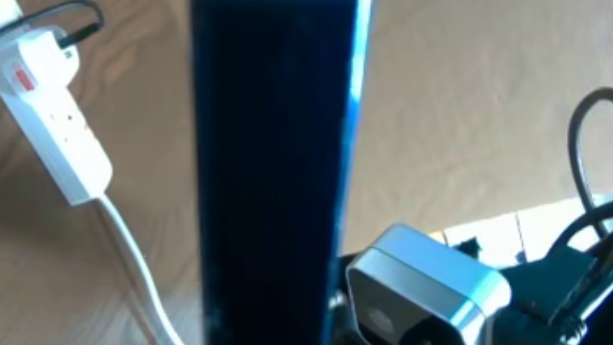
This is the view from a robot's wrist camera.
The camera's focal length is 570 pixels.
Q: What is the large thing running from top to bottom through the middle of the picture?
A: It is a blurry, dark, upright slab with a bright bluish edge on its right side, but it is too unclear to name.
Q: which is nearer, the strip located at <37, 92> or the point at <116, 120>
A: The strip located at <37, 92>.
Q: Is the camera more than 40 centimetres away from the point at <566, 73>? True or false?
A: True.
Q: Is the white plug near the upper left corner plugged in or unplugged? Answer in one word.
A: Plugged
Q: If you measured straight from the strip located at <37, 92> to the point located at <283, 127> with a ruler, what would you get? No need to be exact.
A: 45 centimetres.
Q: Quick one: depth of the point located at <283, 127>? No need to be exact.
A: 5 centimetres.
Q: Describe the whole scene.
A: A blurry dark slab stands in front of a plain brown surface, blocking the middle of the view. A white power strip with a plug and cord is on the left. At the lower right there is a silver box-shaped device with rounded edges, with black cables beside it.
